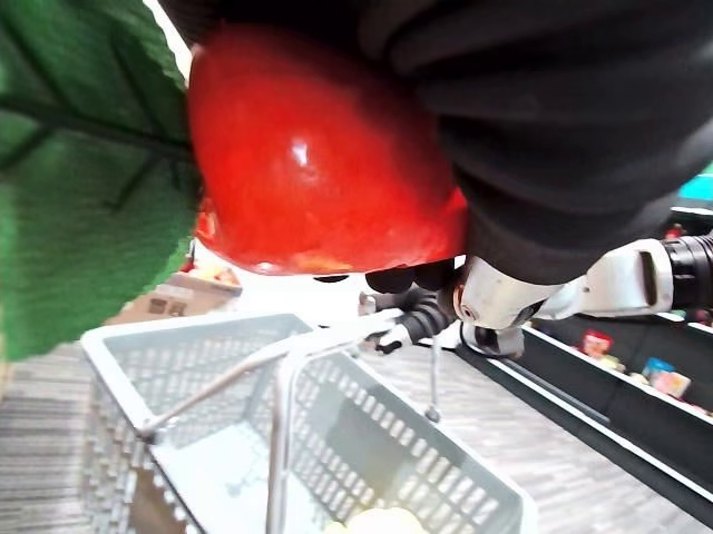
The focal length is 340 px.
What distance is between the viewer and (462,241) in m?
0.105

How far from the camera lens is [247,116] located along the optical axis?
6.3 centimetres

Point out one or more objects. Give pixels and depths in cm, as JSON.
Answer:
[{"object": "carrot", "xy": [324, 167], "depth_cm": 6.8}, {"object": "green leaf", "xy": [78, 167], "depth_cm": 5.4}]

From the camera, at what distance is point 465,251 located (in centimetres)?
11.5

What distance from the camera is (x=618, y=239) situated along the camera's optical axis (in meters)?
0.067

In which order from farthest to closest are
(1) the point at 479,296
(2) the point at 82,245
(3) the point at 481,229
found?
(1) the point at 479,296
(3) the point at 481,229
(2) the point at 82,245

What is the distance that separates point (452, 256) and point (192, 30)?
0.288 feet

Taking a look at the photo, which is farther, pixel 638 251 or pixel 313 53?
pixel 638 251

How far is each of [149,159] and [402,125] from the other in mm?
51

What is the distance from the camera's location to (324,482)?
441 millimetres

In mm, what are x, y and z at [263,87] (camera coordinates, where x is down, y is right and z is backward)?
(-35, -19, -62)

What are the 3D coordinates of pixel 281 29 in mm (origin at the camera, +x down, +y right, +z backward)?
(-48, -16, -65)

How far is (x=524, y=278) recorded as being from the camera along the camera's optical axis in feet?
0.305

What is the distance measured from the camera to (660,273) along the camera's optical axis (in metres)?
0.250

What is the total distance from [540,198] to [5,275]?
0.088 meters

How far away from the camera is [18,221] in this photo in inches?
1.99

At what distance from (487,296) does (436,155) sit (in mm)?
61

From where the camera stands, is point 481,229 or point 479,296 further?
point 479,296
